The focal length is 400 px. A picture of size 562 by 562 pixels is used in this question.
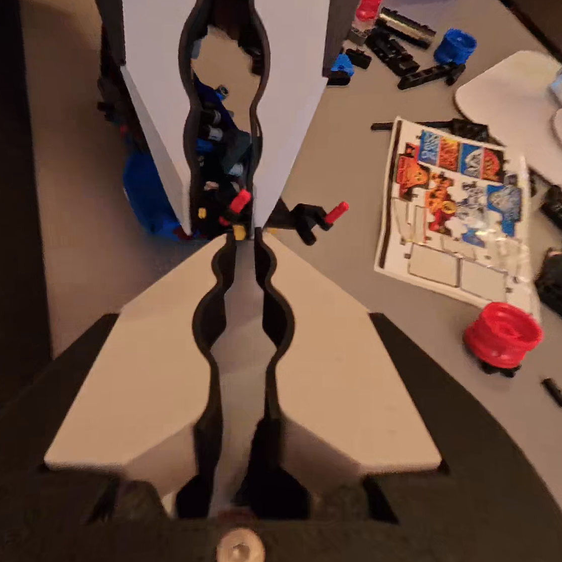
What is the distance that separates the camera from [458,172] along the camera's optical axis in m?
0.312

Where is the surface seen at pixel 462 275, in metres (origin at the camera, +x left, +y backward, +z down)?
(-0.113, -0.267, -0.004)

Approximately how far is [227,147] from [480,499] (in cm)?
15.4

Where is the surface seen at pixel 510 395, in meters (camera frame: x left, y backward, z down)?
(-0.124, -0.235, 0.063)

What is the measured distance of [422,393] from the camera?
0.257ft

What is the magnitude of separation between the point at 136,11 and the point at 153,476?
0.445 feet

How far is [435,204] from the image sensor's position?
11.55 inches

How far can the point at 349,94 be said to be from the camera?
1.084 ft

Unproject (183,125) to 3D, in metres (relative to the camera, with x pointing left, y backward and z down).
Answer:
(0.035, -0.138, -0.055)

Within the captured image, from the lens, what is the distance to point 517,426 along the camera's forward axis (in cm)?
22.7

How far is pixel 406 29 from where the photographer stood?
38.3 centimetres

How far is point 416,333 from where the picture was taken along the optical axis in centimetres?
23.9

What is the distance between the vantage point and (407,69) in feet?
1.169

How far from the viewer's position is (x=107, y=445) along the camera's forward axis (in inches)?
2.51
